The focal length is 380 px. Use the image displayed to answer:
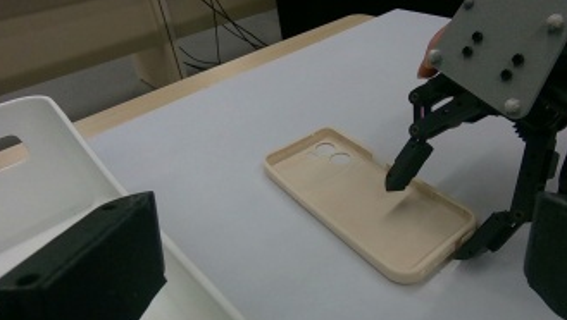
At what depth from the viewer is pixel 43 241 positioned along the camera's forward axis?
29.2 centimetres

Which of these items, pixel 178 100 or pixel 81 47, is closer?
pixel 178 100

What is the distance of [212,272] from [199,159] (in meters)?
0.138

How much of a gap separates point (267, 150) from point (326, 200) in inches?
3.58

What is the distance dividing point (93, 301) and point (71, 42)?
1738 millimetres

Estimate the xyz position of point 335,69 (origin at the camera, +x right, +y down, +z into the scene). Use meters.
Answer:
(0.069, -0.119, 0.496)

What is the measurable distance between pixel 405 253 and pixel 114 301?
20.8 centimetres

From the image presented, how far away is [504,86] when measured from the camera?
0.166 meters

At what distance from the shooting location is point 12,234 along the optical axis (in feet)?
0.971

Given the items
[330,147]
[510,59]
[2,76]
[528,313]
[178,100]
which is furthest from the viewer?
[2,76]

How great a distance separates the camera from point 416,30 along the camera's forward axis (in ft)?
1.897

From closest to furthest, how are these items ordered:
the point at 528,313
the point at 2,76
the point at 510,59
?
the point at 510,59, the point at 528,313, the point at 2,76

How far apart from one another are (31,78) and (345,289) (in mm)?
1681

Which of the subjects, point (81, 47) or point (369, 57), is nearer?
point (369, 57)

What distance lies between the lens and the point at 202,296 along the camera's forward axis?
15.1cm

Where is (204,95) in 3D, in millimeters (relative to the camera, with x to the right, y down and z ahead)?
(-96, -79, 475)

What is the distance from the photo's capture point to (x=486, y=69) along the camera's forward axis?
17.1cm

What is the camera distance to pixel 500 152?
320 mm

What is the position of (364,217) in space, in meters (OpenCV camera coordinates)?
(0.061, 0.043, 0.273)

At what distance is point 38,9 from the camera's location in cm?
143.1

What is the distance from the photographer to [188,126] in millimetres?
413

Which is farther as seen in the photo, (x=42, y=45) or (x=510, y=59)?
(x=42, y=45)

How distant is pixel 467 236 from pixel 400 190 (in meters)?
0.056
